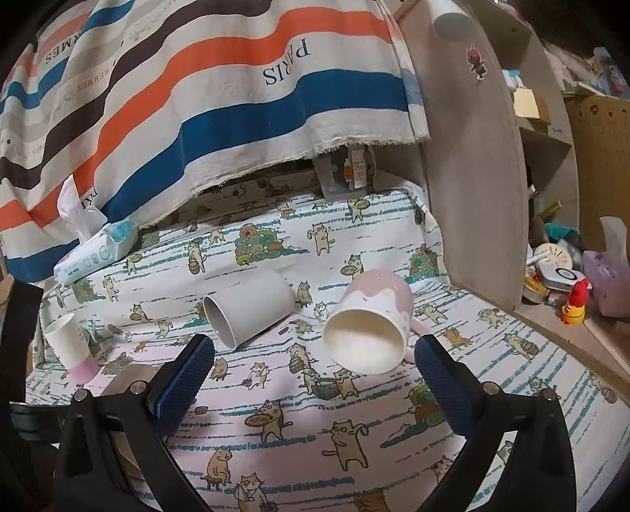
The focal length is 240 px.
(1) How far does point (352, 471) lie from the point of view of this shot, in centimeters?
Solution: 12.6 centimeters.
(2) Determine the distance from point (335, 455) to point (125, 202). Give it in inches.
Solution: 20.5 inches.
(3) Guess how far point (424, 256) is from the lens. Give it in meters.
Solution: 0.427 meters.
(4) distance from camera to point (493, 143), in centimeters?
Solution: 20.9 centimeters.
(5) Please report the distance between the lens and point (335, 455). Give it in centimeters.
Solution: 14.0 centimeters.
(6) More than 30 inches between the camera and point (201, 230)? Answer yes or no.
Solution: No.
